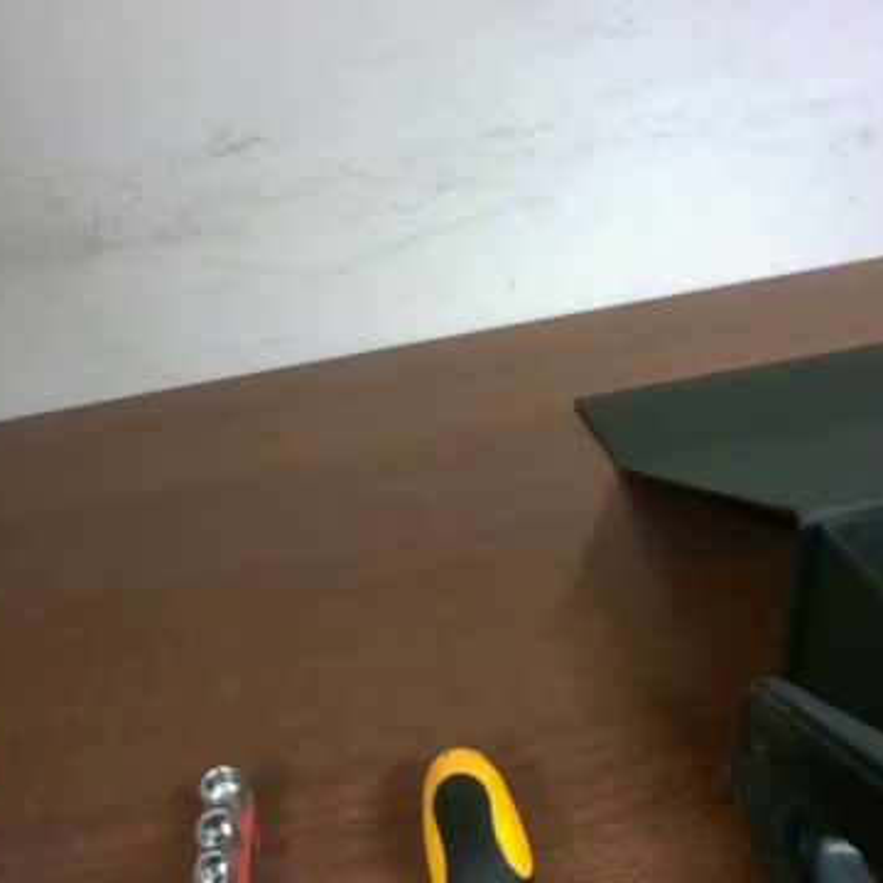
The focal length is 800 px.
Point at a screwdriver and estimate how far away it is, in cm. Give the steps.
Location: (474, 837)
Endpoints: (425, 815), (518, 815)
Apparent size = 518 - 425 = 93 px
Real size ~ 2.8 cm
Distance from the camera = focal length * real size / apparent size = 800 * 2.8 / 93 = 24.1 cm
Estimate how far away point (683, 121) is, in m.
0.57
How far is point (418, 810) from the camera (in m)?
0.28
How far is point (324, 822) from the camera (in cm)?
27.7
